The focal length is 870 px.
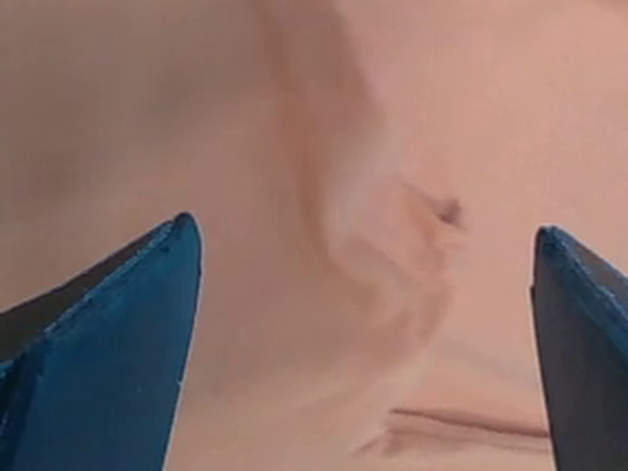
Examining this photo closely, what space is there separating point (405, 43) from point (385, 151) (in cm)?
3.2

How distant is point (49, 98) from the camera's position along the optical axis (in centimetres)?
19.1

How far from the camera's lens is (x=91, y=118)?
7.78 inches

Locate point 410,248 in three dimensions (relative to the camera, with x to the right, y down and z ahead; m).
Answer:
(0.030, 0.004, 0.268)

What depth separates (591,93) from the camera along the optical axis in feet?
0.974

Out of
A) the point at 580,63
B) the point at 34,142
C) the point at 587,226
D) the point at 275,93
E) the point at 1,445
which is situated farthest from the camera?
the point at 587,226

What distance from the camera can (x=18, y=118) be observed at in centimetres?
18.9

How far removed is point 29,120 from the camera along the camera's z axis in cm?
19.0

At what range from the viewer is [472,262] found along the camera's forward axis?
0.939 ft

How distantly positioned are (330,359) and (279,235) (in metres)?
0.046

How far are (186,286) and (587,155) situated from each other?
0.660 feet

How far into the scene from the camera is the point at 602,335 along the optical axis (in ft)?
0.328

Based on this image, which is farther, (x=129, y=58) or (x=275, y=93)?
(x=275, y=93)

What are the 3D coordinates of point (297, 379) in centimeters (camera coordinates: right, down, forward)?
(-0.4, 4.1, 25.7)

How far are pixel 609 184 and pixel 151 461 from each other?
237 mm

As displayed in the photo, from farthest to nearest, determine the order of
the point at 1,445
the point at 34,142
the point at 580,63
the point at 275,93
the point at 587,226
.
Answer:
the point at 587,226
the point at 580,63
the point at 275,93
the point at 34,142
the point at 1,445

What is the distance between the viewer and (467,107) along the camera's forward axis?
26.4 centimetres

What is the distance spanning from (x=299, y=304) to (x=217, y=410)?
0.117 ft

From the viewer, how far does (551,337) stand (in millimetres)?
134

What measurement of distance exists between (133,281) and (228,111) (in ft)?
0.342

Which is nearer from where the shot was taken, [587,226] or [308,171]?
[308,171]

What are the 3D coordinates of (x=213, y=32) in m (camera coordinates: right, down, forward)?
(-0.024, -0.049, 0.208)

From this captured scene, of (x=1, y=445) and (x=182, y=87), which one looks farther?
(x=182, y=87)
